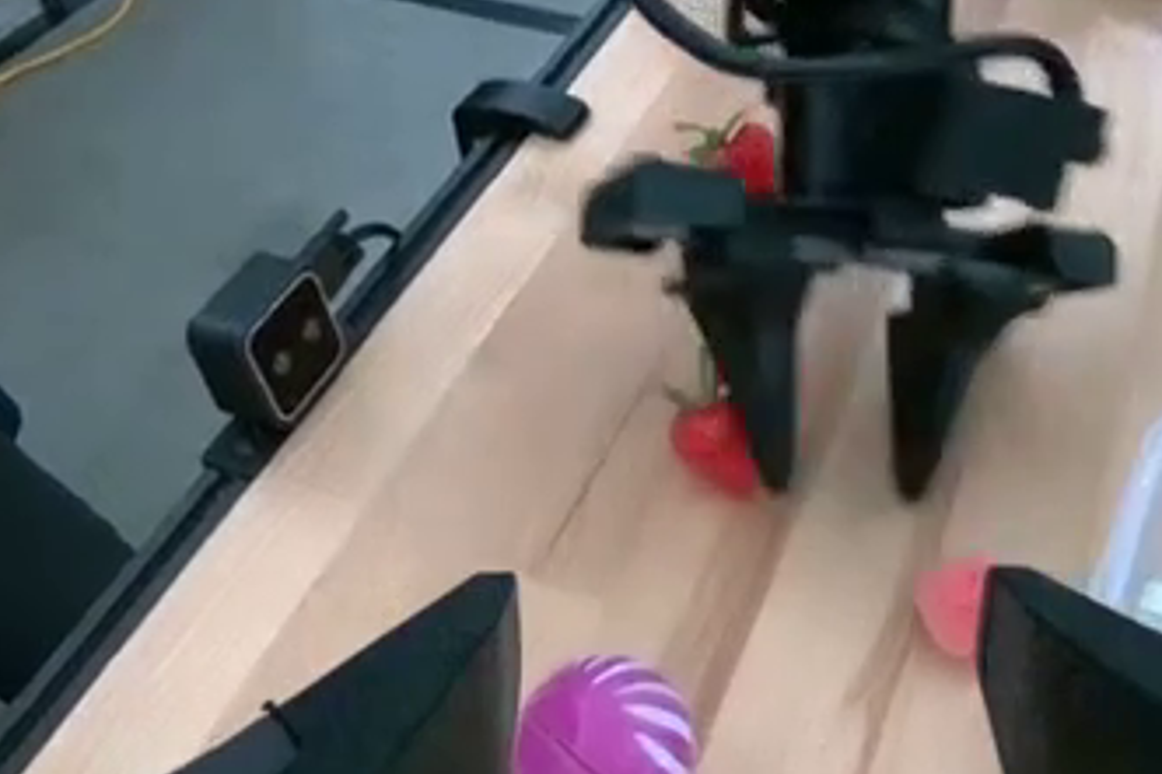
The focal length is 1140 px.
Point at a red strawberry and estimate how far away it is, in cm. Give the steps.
Pixel: (708, 429)
Edges: (698, 408), (725, 491)
Size in pixels = √((725 − 698)² + (491 − 408)²) = 87 px
Actual size ≈ 3.0 cm
Distance = focal length × actual size ÷ size in pixels = 1140 × 3.0 ÷ 87 = 39.3 cm
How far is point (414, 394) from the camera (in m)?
0.43
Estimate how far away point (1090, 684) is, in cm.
8.3
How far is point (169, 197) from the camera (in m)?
1.84
